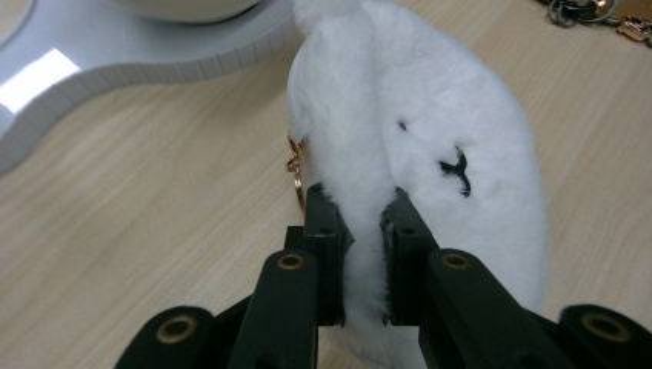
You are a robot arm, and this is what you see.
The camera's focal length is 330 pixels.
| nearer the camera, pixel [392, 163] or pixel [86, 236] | Pixel [392, 163]. |
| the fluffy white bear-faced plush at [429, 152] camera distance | 12.1 cm. |
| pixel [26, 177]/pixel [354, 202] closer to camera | Pixel [354, 202]. |
